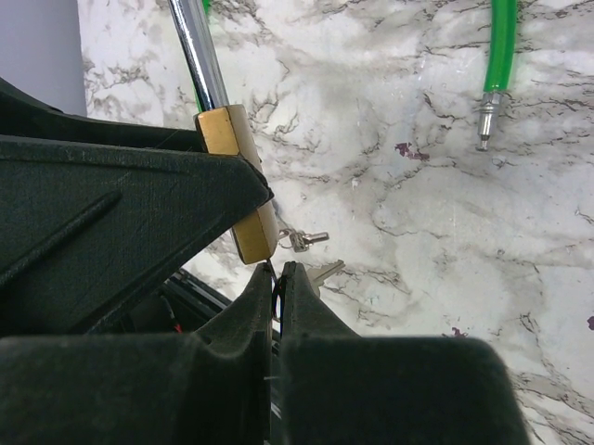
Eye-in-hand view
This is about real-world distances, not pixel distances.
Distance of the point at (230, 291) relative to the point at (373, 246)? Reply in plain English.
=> Roughly 20 cm in a straight line.
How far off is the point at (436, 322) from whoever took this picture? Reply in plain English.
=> I'd say 26 cm.
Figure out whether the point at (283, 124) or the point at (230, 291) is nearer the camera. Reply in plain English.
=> That would be the point at (283, 124).
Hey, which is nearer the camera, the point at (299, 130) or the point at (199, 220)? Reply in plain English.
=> The point at (199, 220) is closer to the camera.
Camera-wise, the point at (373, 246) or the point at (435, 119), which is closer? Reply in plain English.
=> The nearer one is the point at (435, 119).
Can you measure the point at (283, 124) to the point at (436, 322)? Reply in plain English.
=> About 20 cm apart.
